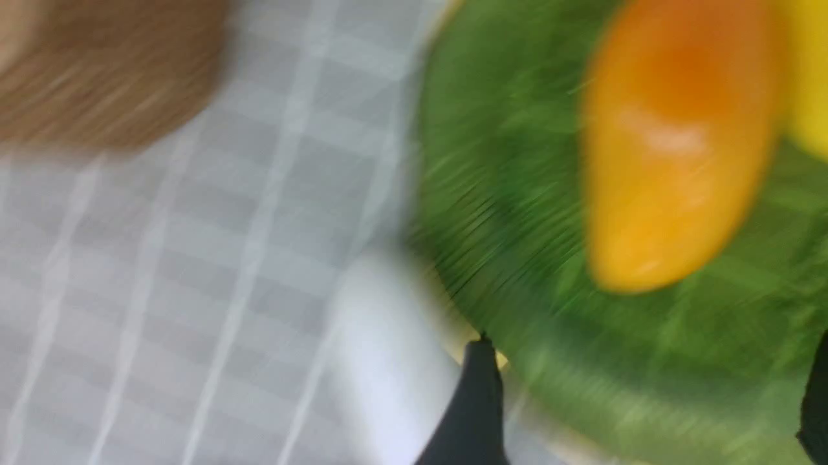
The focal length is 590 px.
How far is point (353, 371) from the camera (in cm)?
25.1
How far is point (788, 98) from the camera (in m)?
0.213
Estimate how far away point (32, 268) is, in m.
0.318
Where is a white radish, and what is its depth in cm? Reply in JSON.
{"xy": [389, 361], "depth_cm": 24.0}
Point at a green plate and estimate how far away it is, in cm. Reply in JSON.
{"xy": [517, 194], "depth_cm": 26.7}
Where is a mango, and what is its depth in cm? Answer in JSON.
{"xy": [672, 142], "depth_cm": 20.4}
